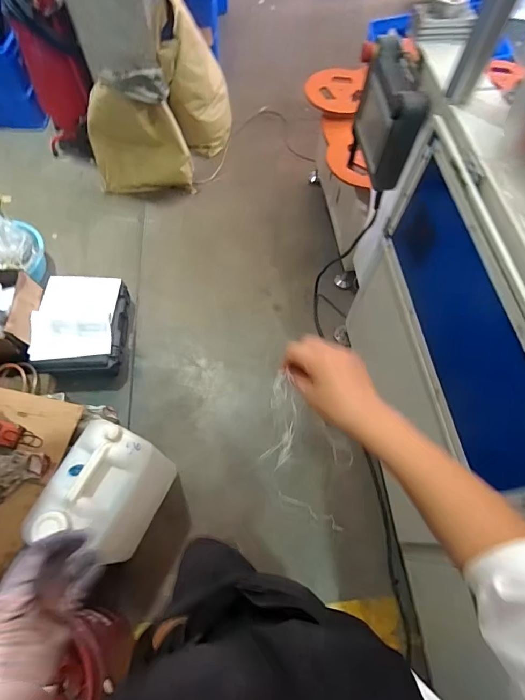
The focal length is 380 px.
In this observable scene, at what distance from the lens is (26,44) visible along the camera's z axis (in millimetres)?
1611

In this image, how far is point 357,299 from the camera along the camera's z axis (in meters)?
1.357

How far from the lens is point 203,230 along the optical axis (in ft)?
6.330

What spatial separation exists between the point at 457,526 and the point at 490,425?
19.04 inches

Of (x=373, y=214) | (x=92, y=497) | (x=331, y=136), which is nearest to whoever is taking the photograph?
(x=92, y=497)

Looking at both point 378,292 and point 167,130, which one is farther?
point 167,130

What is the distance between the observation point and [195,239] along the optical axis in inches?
74.87

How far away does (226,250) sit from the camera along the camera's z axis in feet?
6.151

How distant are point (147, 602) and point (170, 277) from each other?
1274 mm

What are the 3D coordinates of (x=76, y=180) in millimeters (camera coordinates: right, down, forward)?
(-979, -891, 2005)

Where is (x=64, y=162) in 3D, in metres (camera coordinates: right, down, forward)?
(-1.041, -0.984, 2.000)

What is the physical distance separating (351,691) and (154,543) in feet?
3.797

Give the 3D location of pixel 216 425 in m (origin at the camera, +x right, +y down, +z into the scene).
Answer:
(-0.183, 0.299, 1.502)

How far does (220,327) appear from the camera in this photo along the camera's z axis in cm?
169.5

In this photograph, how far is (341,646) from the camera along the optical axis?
30.2cm

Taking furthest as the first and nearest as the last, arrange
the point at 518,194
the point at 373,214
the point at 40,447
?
1. the point at 40,447
2. the point at 373,214
3. the point at 518,194

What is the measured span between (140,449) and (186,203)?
1391 millimetres

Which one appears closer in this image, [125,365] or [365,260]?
[365,260]

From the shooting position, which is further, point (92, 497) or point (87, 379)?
point (87, 379)

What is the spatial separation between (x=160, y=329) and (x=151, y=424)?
404mm

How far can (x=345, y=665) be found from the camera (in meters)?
0.282

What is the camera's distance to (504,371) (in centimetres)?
69.5

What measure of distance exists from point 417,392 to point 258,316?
2.652ft
